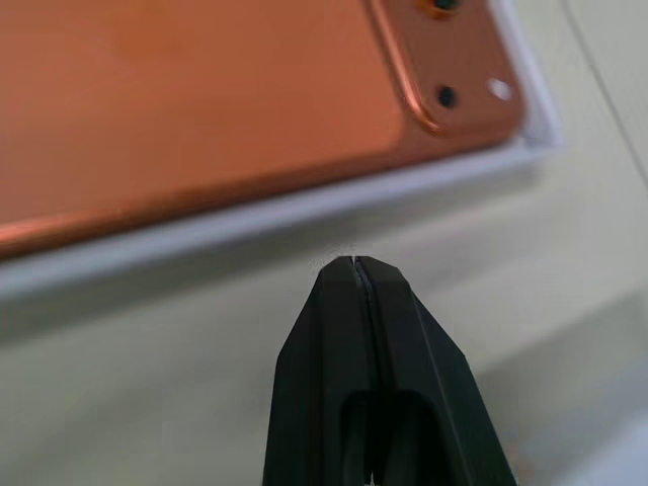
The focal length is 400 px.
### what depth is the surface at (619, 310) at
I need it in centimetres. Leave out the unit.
16.1

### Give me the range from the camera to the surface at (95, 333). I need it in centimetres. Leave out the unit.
9.6

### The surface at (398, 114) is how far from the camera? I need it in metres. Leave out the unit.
0.128

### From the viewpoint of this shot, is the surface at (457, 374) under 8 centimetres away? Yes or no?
Yes.

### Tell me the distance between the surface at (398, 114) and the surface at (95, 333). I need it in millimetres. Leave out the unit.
107

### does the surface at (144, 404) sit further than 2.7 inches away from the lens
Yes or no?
Yes.

